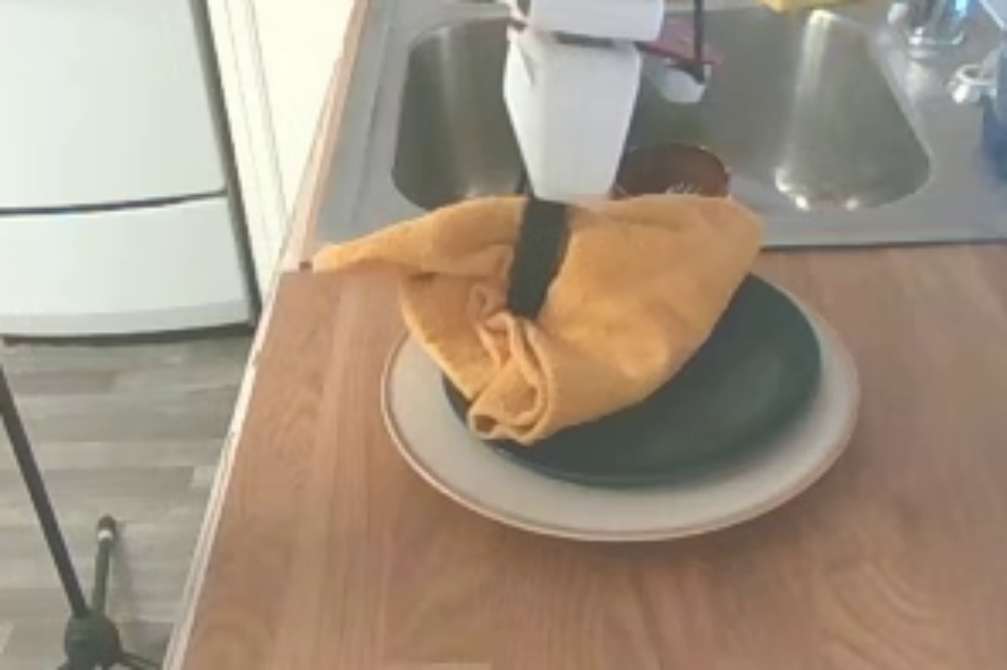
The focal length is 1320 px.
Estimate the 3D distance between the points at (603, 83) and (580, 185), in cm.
5.0
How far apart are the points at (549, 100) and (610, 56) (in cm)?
3.6
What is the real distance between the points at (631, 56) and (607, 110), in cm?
2.9
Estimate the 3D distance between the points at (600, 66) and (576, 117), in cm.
2.6
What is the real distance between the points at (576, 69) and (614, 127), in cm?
3.3
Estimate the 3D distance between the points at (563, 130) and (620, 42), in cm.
5.1
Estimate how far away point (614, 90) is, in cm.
62.5
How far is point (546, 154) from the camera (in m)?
0.63
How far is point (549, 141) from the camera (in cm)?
63.2
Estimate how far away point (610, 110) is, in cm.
62.7
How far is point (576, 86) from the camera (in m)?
0.62
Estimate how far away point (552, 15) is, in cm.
62.2
